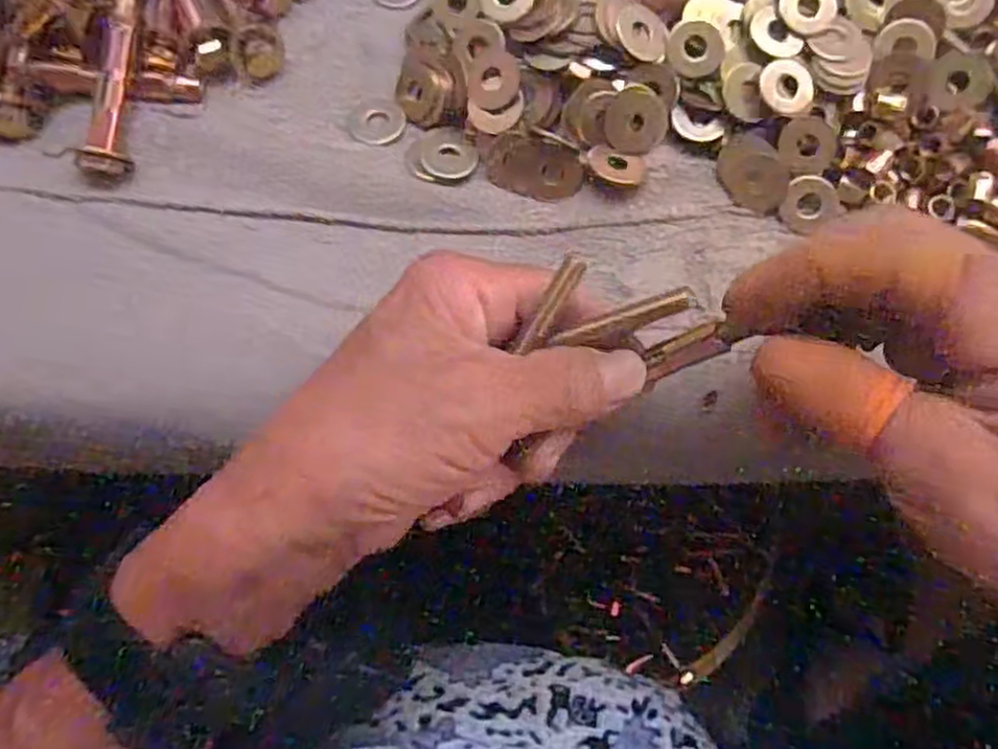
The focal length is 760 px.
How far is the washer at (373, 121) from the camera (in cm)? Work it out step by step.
Edges: (347, 124), (407, 124)
Physical size ≈ 2.3 cm
Apparent size = 407 - 347 = 60 px
Distance = focal length * physical size / apparent size = 760 * 2.3 / 60 = 29.1 cm
